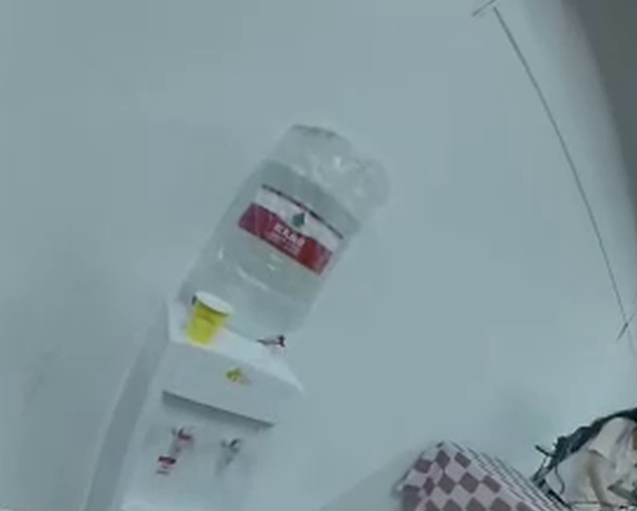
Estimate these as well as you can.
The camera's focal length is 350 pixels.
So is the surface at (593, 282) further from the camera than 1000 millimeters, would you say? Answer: Yes.
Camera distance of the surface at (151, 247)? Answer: About 881 millimeters.
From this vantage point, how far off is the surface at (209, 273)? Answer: About 768 millimeters.
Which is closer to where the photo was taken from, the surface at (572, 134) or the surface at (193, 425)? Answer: The surface at (193, 425).
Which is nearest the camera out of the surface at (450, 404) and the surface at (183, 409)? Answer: The surface at (183, 409).
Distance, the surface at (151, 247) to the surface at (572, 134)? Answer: About 1661 millimeters.
